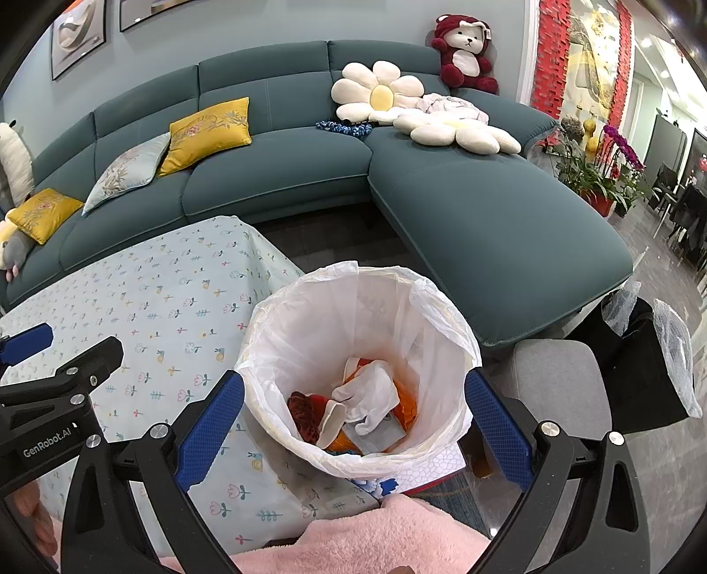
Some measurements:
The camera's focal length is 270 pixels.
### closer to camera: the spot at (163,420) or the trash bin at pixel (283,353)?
The spot at (163,420), I think.

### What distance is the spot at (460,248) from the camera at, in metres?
Around 0.534 metres.

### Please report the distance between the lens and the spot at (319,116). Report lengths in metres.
Approximately 1.142 metres.

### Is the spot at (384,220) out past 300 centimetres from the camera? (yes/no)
No.

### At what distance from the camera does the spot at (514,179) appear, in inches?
Estimated at 26.5 inches.

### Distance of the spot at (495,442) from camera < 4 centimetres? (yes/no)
No.

